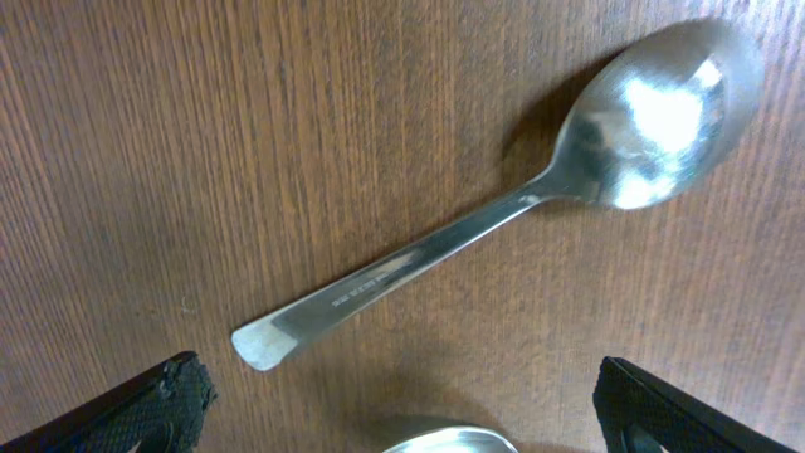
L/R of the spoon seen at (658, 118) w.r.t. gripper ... Right
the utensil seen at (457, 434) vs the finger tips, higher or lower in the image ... Lower
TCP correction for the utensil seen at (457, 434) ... Right 2.2 centimetres, down 6.6 centimetres
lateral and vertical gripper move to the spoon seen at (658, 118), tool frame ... Right 6.9 centimetres, up 5.2 centimetres
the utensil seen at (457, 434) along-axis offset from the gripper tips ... 3.6 centimetres
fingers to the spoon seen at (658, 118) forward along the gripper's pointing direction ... 3.8 centimetres
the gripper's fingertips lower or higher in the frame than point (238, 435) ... Higher
